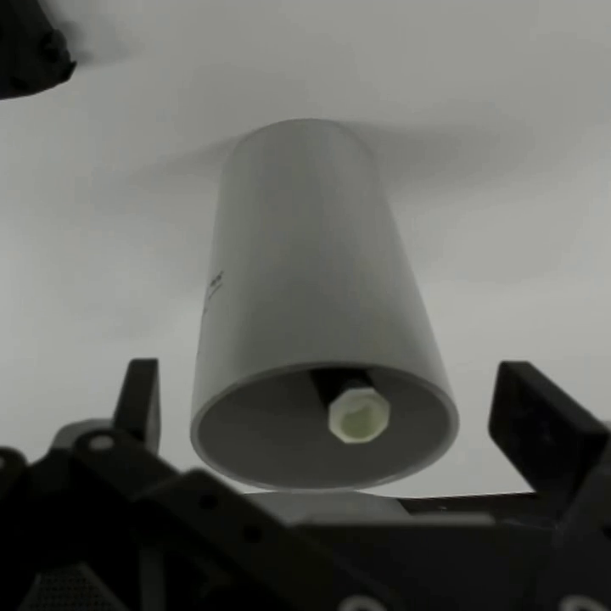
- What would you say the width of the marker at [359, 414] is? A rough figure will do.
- around 14 millimeters
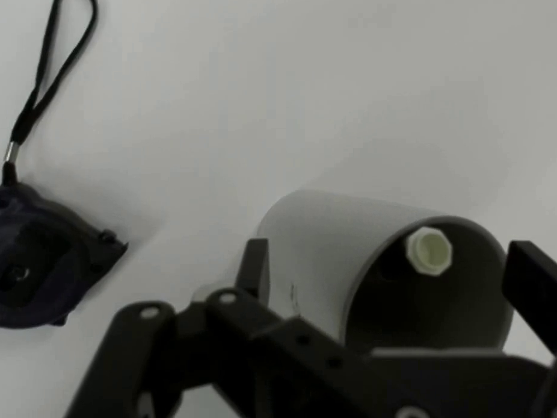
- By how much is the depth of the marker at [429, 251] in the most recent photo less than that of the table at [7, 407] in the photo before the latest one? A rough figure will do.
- 292 millimeters
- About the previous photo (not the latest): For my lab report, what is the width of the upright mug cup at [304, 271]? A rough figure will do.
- around 77 millimeters
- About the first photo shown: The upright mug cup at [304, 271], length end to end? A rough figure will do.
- around 145 millimeters
